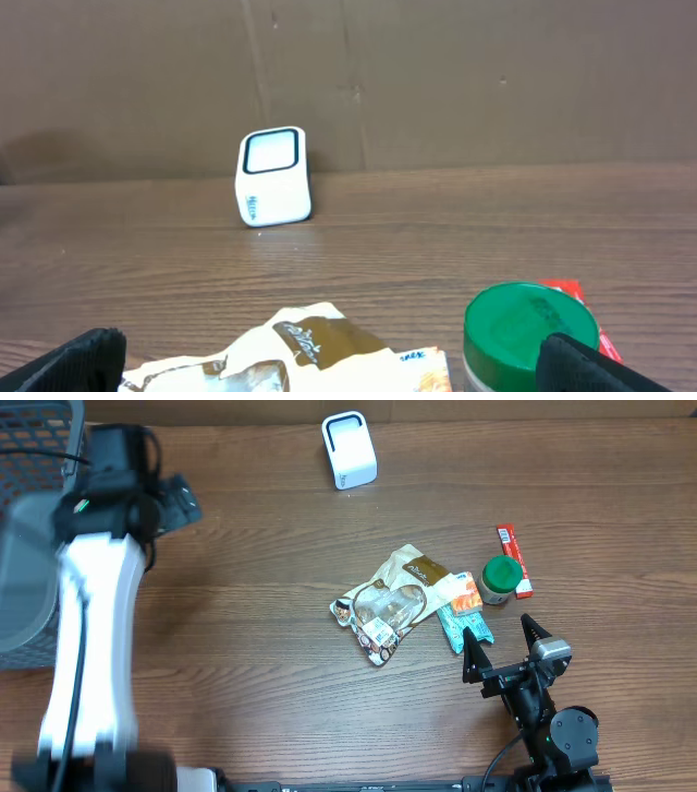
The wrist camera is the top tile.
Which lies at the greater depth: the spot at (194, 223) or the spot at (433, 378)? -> spot at (194, 223)
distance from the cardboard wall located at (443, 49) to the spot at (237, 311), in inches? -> 15.7
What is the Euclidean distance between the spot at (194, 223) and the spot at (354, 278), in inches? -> 10.7
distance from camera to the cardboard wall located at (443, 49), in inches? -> 21.7
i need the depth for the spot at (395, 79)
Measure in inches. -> 23.0
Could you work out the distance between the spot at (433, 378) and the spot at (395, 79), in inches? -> 16.7
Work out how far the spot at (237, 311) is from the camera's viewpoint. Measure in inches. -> 15.7
